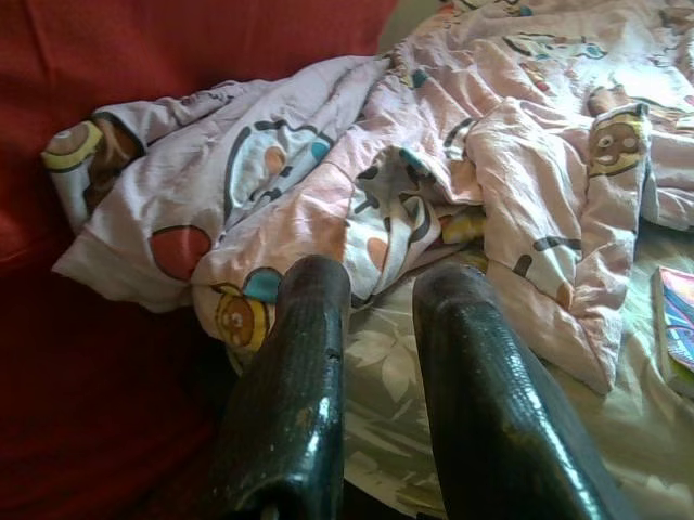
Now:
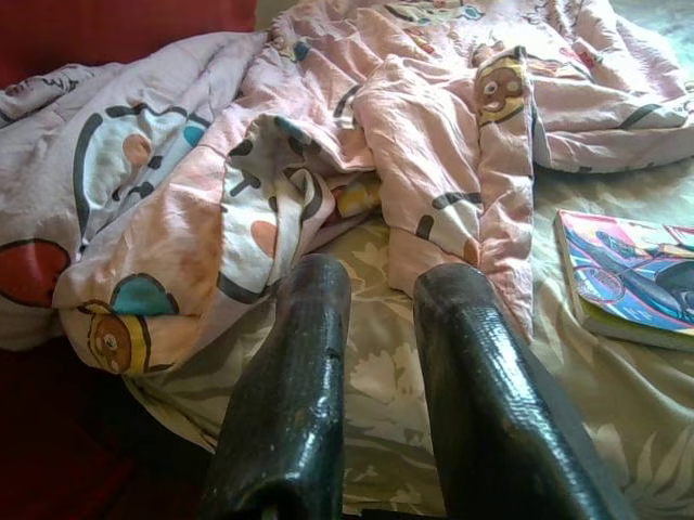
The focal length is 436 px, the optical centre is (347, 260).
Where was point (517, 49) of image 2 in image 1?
[639, 106]
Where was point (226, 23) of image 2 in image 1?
[353, 47]
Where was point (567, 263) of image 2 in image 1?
[660, 320]
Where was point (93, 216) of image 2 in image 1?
[233, 212]
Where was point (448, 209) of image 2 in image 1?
[547, 252]
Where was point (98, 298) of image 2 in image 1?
[232, 282]
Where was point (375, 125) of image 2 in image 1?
[488, 164]
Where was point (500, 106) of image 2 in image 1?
[613, 160]
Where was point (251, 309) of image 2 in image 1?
[354, 313]
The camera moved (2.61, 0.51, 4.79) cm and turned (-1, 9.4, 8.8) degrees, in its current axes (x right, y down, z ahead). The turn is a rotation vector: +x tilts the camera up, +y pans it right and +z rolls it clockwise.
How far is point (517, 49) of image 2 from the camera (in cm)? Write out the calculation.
Same point in image 1: (639, 106)
Lens distortion: small
Without the rotation = (639, 106) rotated by (1, -9.4, -8.8) degrees = (522, 76)
Disparity in y = 76 − 49 = 27 px
Pixels from centre = 76 − 260 = -184 px
Depth = (focal length × move down − pixels from centre × move ahead) / disparity = (436 × 0.51 − (-184) × 4.79) / 27 = (222.36 − (-881.36)) / 27 = 1103.72 / 27 = 40.9 cm
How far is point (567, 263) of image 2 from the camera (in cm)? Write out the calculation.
Same point in image 1: (660, 320)
Lens distortion: small
Without the rotation = (660, 320) rotated by (1, -9.4, -8.8) degrees = (566, 268)
Disparity in y = 268 − 263 = 5 px, too small to triangulate
Depth by eye ≈ 38.3 cm
